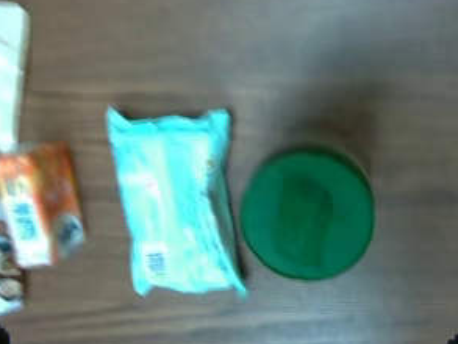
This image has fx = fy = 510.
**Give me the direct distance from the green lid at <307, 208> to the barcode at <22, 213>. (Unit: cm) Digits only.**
18.1

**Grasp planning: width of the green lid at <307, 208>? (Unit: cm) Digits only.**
6.2

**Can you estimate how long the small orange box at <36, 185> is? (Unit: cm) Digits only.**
7.6

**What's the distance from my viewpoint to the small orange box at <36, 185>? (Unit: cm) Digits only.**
31.5

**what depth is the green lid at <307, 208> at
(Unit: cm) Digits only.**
23.9

